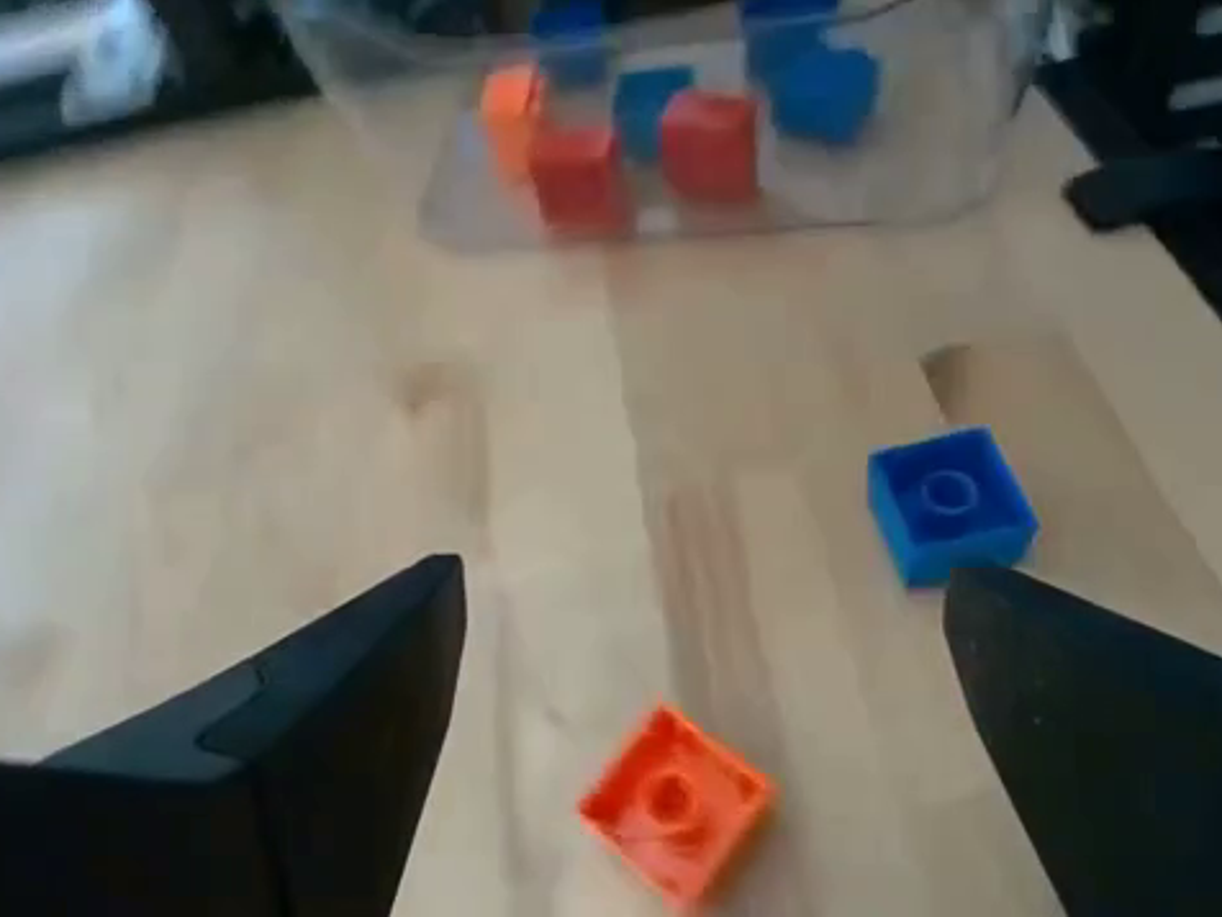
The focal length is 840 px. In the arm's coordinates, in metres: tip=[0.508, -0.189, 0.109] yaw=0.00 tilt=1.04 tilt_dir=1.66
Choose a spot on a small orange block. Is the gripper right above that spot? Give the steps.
Small orange block: at (676, 802)
Spot straight below the gripper: (738, 810)
Gap right in the image ~ -0.014 m
Gap up in the image ~ 0.002 m
Image right, in the arm's axes = (cos(yaw), sin(yaw)) = (cos(0.00), sin(0.00)) = (1.000, 0.000)
Image up, in the arm's axes = (-sin(yaw), cos(yaw)) = (0.000, 1.000)
Move = gap right * image right + gap up * image up = -0.014 * (1.000, 0.000) + 0.002 * (0.000, 1.000) = (-0.014, 0.002) m
Target = tip + move = (0.508, -0.189) + (-0.014, 0.002) = (0.494, -0.187) m
Distance to move = sqrt((-0.014)**2 + 0.002**2) = 0.014 m
Lined up (within 0.02 m)? 0.014 < 0.02, so yes
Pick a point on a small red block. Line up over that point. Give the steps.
Small red block: at (709, 122)
Spot straight below the gripper: (738, 810)
Gap right in the image ~ 0.010 m (as if seen from straight overhead; perspective puts the point's pixel left of the landing spot)
Gap up in the image ~ 0.226 m
Image right, in the arm's axes = (cos(yaw), sin(yaw)) = (cos(0.00), sin(0.00)) = (1.000, 0.000)
Image up, in the arm's axes = (-sin(yaw), cos(yaw)) = (0.000, 1.000)
Move = gap right * image right + gap up * image up = 0.010 * (1.000, 0.000) + 0.226 * (0.000, 1.000) = (0.010, 0.226) m
Target = tip + move = (0.508, -0.189) + (0.010, 0.226) = (0.518, 0.037) m
Distance to move = sqrt(0.010**2 + 0.226**2) = 0.226 m
Already lined up (within 0.02 m)? 0.226 >= 0.02, so no
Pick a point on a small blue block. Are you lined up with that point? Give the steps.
Small blue block: at (956, 517)
Spot straight below the gripper: (738, 810)
Gap right in the image ~ 0.059 m
Gap up in the image ~ 0.066 m
Image right, in the arm's axes = (cos(yaw), sin(yaw)) = (cos(0.00), sin(0.00)) = (1.000, 0.000)
Image up, in the arm's axes = (-sin(yaw), cos(yaw)) = (0.000, 1.000)
Move = gap right * image right + gap up * image up = 0.059 * (1.000, 0.000) + 0.066 * (0.000, 1.000) = (0.059, 0.066) m
Target = tip + move = (0.508, -0.189) + (0.059, 0.066) = (0.567, -0.123) m
Distance to move = sqrt(0.059**2 + 0.066**2) = 0.089 m
Lined up (within 0.02 m)? 0.089 >= 0.02, so no
